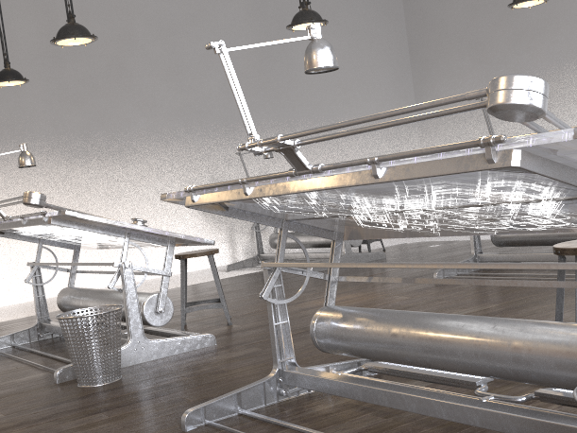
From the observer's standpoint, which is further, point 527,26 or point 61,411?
point 527,26

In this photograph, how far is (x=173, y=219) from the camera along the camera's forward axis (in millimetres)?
10418

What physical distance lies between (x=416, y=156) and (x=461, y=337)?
0.88 m

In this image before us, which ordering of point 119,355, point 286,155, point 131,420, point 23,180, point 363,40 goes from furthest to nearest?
1. point 363,40
2. point 23,180
3. point 119,355
4. point 131,420
5. point 286,155

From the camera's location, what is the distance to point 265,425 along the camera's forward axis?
311cm

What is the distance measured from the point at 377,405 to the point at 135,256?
7.26 m

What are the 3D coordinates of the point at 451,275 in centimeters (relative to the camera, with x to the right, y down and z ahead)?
(131, 47, 667)

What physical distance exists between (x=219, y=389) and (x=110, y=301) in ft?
5.55

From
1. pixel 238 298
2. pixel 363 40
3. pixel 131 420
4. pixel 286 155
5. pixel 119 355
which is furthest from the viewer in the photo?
pixel 363 40

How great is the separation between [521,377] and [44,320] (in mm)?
4407

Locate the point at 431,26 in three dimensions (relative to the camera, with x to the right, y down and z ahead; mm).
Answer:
(2085, -2767, 12279)

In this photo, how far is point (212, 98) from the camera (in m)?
10.8

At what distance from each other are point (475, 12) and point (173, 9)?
414cm

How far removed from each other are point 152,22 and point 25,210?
2835mm

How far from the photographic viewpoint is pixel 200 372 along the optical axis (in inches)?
167

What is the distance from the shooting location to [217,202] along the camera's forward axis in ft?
9.67

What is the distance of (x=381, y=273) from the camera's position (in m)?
7.53

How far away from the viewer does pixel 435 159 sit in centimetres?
204

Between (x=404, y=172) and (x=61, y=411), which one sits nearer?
(x=404, y=172)

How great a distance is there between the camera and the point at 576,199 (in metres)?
2.23

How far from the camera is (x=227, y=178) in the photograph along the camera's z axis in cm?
1087

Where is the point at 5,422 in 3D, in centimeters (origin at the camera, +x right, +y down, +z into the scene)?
(-127, 92, 373)
